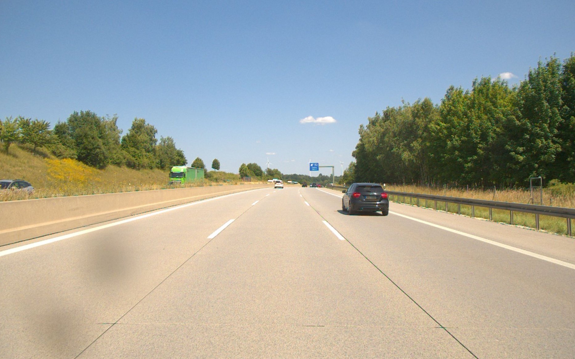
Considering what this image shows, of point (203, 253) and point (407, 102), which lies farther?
point (407, 102)

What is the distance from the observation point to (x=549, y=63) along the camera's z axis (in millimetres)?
41287

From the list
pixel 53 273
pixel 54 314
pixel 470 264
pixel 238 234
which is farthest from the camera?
pixel 238 234

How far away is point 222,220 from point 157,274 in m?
10.2

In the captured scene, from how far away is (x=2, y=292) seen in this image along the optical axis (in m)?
6.61

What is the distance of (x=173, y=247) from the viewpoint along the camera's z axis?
1109cm

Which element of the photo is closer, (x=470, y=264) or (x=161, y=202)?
(x=470, y=264)

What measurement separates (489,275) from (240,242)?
19.4 ft

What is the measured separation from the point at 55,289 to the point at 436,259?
695 centimetres

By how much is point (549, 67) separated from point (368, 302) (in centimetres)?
4232

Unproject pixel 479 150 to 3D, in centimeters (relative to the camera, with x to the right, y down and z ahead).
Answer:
(1848, -266, 4772)

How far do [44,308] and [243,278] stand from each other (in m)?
2.86

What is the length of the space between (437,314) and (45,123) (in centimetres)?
8088

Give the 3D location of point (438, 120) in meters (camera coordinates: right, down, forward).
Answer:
(17.77, -6.61, 58.31)

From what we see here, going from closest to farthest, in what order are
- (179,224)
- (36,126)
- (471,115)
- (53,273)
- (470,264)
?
(53,273) → (470,264) → (179,224) → (471,115) → (36,126)

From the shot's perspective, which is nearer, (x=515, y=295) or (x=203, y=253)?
(x=515, y=295)

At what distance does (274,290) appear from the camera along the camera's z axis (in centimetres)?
694

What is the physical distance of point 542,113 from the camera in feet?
130

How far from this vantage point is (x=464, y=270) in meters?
8.68

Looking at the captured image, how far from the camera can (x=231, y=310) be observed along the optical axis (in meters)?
5.82

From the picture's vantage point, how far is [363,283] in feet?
24.3

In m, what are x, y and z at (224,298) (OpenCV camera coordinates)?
(-0.80, 1.45, 6.33)

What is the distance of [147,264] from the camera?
884cm
